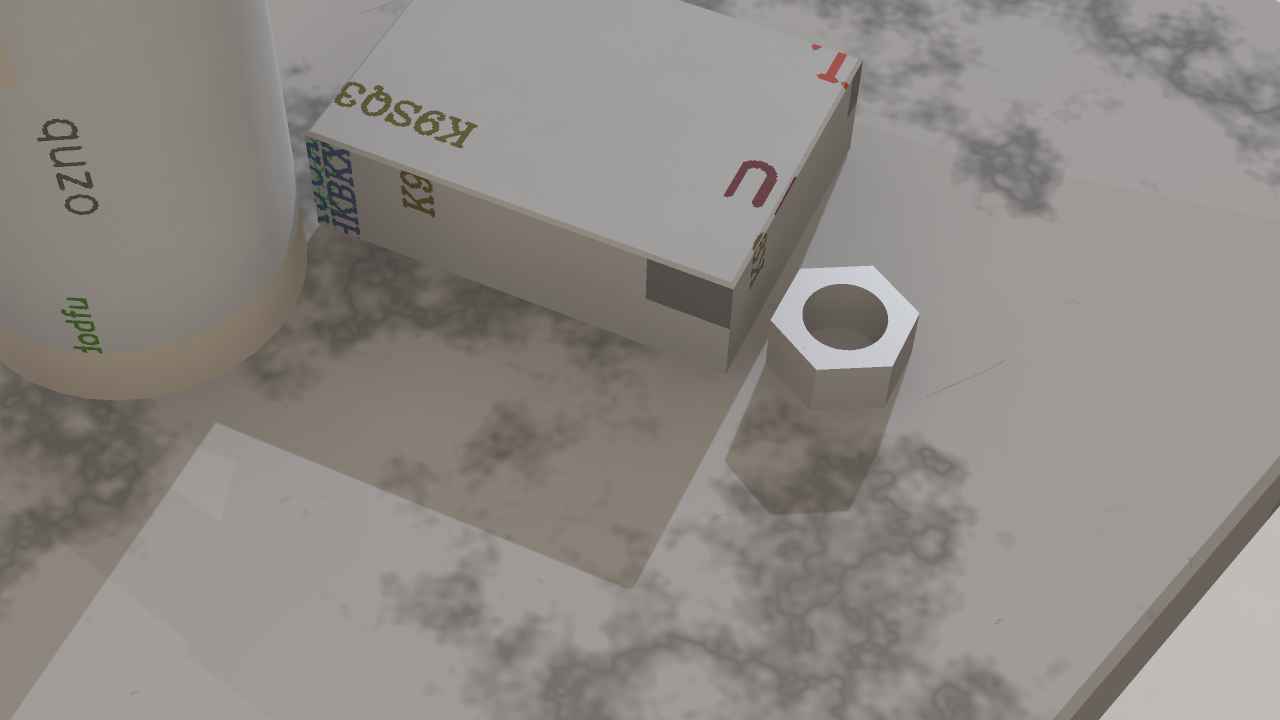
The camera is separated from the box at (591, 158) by 0.400 m.
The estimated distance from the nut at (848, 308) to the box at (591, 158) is 0.060 m.
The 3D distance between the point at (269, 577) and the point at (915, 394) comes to 0.131 m.
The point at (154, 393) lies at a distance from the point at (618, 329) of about 0.093 m.
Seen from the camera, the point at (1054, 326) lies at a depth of 0.412 m.
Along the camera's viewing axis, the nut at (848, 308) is 0.405 m out.
